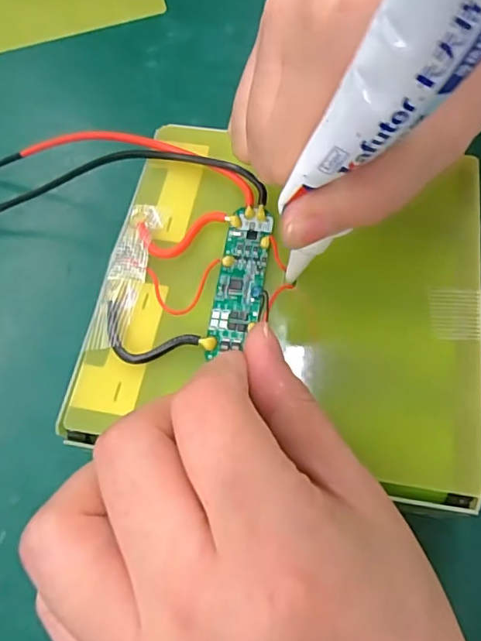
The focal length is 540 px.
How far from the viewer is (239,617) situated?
0.115 metres

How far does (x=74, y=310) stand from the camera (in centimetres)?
29.4

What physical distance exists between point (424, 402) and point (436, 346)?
21mm

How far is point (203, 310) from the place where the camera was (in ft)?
0.673

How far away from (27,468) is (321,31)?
23.3cm

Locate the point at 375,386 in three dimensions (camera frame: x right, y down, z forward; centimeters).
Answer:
(4.8, 2.2, 19.3)

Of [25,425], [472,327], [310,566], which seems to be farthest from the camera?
[25,425]

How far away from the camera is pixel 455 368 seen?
19.0 cm

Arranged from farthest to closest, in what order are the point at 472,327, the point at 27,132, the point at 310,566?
the point at 27,132 → the point at 472,327 → the point at 310,566

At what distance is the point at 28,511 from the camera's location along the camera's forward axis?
0.875ft

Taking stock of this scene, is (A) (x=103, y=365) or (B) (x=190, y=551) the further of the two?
(A) (x=103, y=365)

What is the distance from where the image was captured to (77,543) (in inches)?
5.24

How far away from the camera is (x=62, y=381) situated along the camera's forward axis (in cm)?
28.4

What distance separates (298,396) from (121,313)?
0.267ft

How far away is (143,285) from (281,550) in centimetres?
12.3

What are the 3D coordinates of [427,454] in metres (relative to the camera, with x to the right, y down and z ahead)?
(0.063, 0.043, 0.183)

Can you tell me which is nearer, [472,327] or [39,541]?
[39,541]

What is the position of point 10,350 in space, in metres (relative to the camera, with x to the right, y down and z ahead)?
(-0.116, 0.013, 0.292)

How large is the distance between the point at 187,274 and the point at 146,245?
2.0 cm

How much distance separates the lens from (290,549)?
0.386 feet

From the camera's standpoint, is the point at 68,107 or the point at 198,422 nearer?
the point at 198,422

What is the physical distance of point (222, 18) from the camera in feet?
1.153
